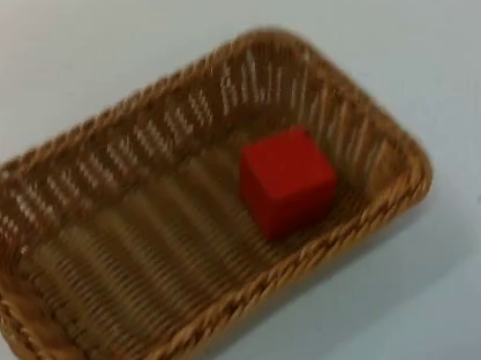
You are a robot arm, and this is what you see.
Left or right: which way does the brown wicker basket @ (103, 119) travel to reach the red cube @ (287, 180) in this shot?
right

In the displayed image, does the brown wicker basket @ (103, 119) lie down or up relative to the red cube @ (287, 180)?
up

From this view, does the red cube @ (287, 180) appear narrower than 98 millimeters?
Yes

